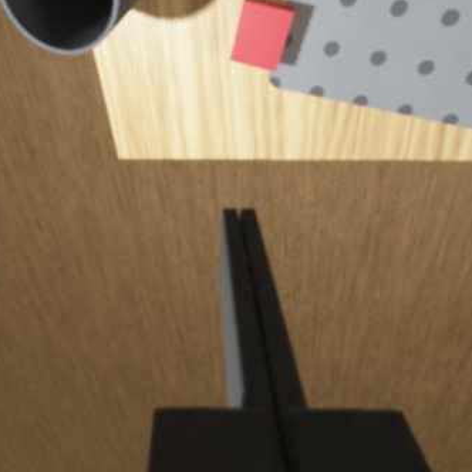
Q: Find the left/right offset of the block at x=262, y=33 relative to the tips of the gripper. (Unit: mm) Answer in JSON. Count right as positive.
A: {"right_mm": 41}
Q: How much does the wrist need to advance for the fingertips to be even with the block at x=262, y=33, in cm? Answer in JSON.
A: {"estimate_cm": 25.8}
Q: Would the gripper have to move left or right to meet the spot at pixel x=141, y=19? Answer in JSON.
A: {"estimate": "left"}
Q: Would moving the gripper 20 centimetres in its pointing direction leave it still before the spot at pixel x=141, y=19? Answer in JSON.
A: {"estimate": true}
